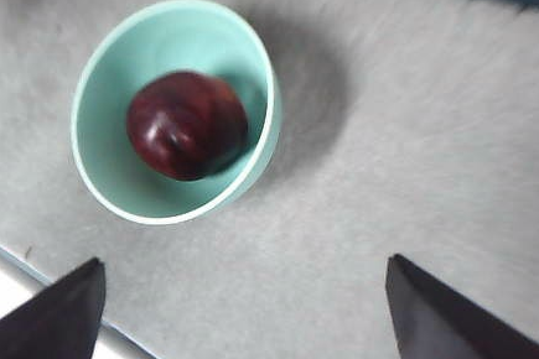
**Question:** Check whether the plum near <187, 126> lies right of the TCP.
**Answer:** No.

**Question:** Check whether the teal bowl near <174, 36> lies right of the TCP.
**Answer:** No.

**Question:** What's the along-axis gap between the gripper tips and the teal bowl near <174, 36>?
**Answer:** Around 0.226 meters.

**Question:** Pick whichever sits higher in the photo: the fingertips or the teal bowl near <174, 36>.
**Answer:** The teal bowl near <174, 36>.

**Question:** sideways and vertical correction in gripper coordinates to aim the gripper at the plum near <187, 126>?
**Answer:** 0.030 meters left, 0.023 meters down.

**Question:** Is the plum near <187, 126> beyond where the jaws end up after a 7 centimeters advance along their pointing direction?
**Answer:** Yes.

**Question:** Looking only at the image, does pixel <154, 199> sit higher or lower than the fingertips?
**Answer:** Higher.

